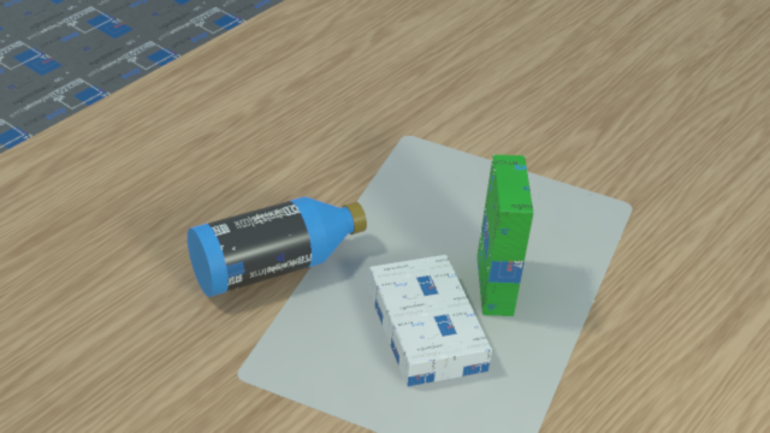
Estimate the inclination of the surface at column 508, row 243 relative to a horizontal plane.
90 degrees
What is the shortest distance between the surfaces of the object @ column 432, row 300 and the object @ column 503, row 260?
0.7 inches
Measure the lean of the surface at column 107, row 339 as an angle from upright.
90 degrees
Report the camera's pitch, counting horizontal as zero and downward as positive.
41 degrees
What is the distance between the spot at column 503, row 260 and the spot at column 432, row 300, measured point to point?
2.9 inches
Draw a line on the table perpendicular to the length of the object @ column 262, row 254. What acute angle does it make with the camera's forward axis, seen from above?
27 degrees
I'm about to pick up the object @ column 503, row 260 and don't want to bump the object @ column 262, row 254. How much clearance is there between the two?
4.3 inches
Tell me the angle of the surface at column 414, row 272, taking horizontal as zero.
0 degrees
